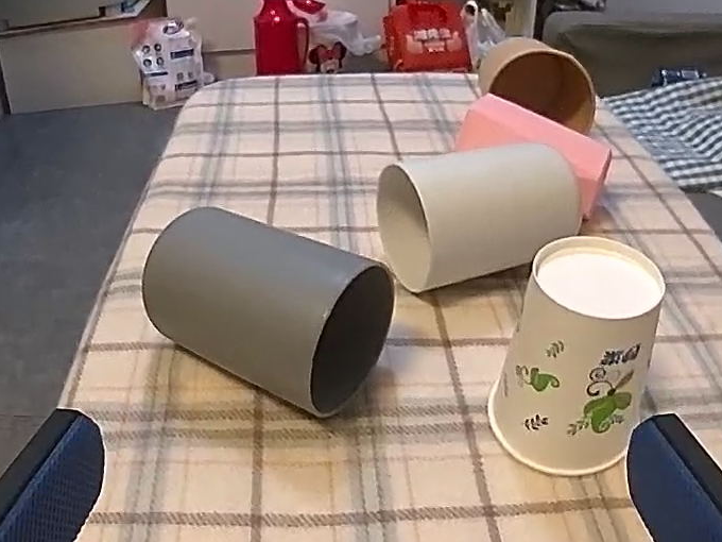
(1) A scan reads the image's pixels row by row starting from the bottom. Which does it reach first, the white cup located at <567, 395> or the grey cup located at <278, 309>?
Solution: The white cup.
(2) If the white cup located at <567, 395> were slid sideways to the nearer side edge of the photo, which edge would it reach, left or right?
Solution: Right.
(3) Does the white cup located at <567, 395> miss out on being the less distant of it and the brown cup located at <526, 73> from the lens?
Solution: No.
(4) If the photo were rotated 180 degrees, which side would the white cup located at <567, 395> end up on, left or right?
Solution: Left.
(5) Suppose this picture is shown in a mirrored, selfie-style preview. Does the brown cup located at <526, 73> appear on the left or right side of the grey cup located at <278, 309>?
Solution: Left.
